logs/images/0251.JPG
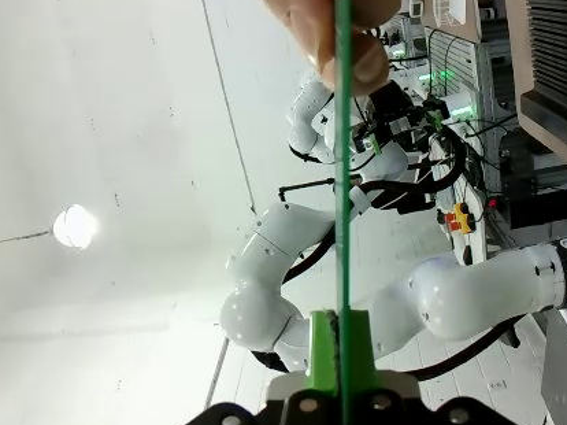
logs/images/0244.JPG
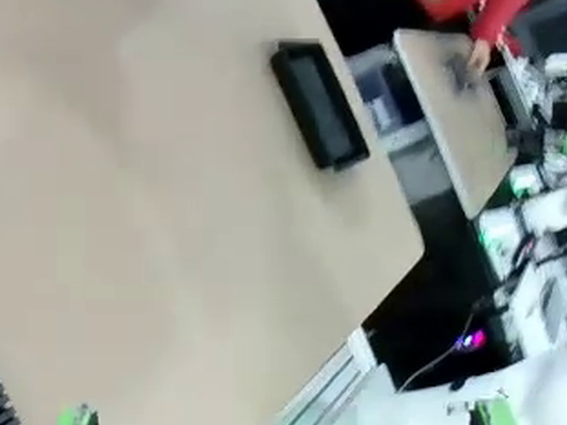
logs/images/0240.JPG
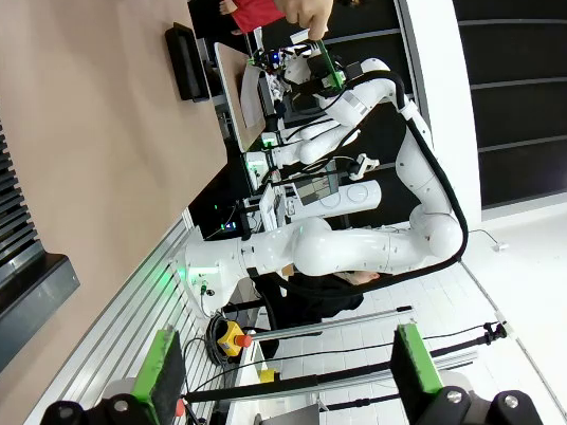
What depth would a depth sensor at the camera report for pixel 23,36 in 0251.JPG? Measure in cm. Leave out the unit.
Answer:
469
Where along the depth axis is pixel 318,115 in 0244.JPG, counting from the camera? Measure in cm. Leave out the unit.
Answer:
90
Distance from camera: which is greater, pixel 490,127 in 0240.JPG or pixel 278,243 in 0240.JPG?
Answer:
pixel 490,127 in 0240.JPG
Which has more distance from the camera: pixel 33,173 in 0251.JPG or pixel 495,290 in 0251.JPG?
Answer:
pixel 33,173 in 0251.JPG
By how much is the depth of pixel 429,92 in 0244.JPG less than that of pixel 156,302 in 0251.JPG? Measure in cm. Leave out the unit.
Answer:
289
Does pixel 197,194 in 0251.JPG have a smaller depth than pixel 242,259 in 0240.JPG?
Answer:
No
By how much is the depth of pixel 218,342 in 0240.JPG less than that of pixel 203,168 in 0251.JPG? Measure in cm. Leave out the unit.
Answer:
442
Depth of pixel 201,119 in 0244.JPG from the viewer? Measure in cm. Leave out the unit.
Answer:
69
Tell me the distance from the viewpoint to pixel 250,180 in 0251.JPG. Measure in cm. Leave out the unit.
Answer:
550
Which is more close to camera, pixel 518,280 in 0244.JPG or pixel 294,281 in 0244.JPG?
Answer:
pixel 294,281 in 0244.JPG
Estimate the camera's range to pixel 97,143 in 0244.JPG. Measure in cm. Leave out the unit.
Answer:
55
